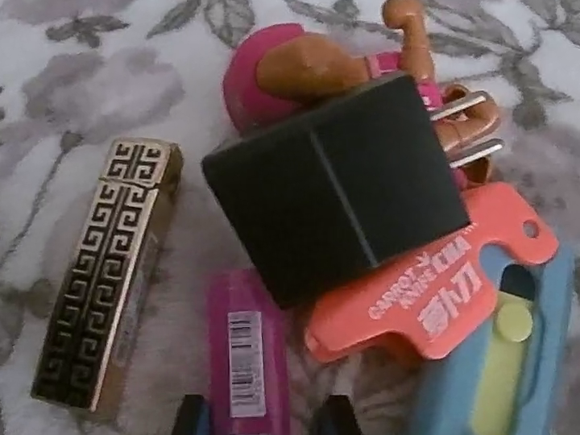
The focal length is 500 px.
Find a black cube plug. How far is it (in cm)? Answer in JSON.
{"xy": [347, 186], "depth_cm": 10.3}
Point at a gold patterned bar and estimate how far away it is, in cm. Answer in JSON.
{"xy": [132, 204], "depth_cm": 13.1}
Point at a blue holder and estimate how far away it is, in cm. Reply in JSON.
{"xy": [441, 433], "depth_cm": 10.5}
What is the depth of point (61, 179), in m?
0.153
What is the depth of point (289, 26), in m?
0.128
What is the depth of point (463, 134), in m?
0.127
